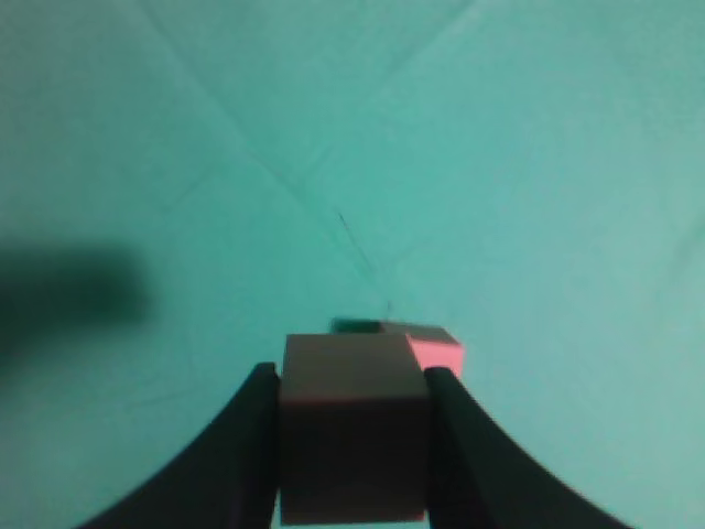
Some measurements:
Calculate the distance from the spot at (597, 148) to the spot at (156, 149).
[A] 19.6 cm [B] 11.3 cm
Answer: [A] 19.6 cm
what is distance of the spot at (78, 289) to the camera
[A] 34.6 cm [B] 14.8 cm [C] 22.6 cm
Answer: [C] 22.6 cm
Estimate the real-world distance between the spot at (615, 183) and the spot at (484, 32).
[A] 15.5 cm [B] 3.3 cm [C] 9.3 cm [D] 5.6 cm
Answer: [C] 9.3 cm
